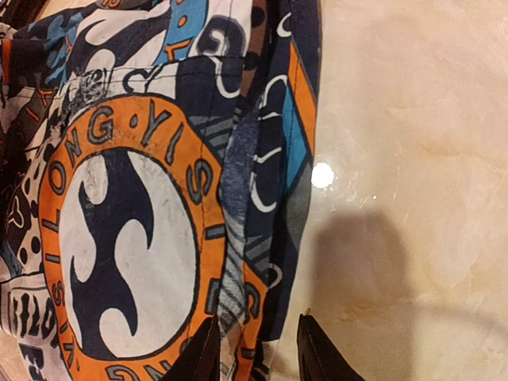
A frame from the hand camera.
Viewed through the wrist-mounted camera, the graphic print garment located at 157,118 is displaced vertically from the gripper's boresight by 66 millimetres up.
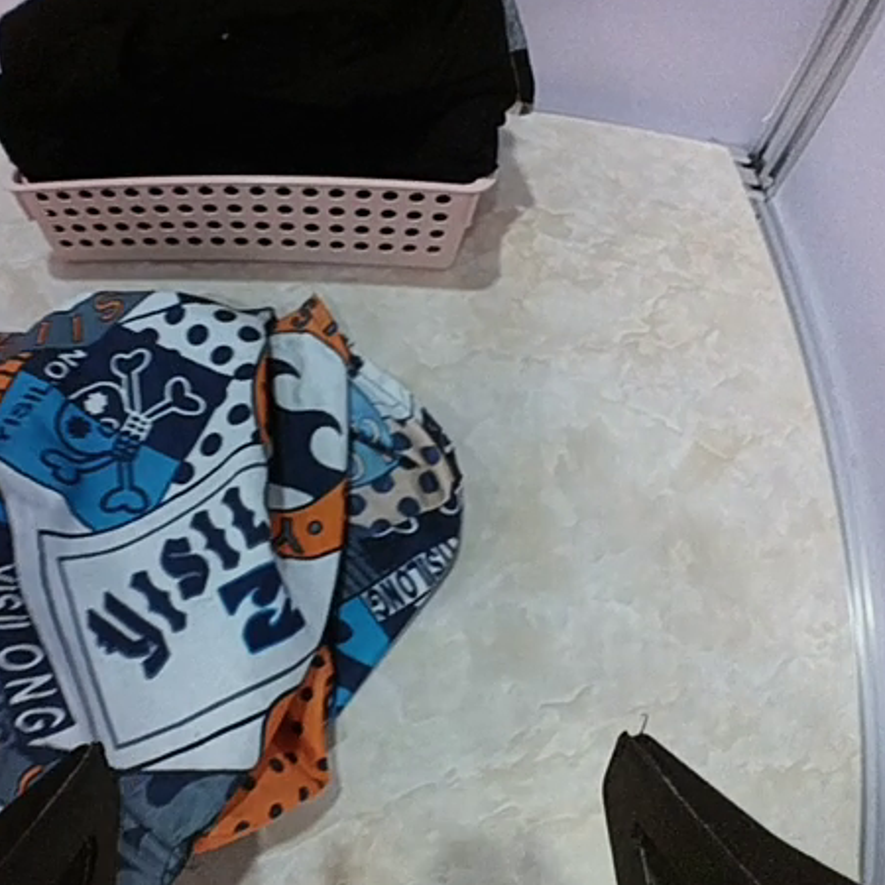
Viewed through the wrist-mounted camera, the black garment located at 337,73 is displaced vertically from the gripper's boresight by 132 millimetres up.
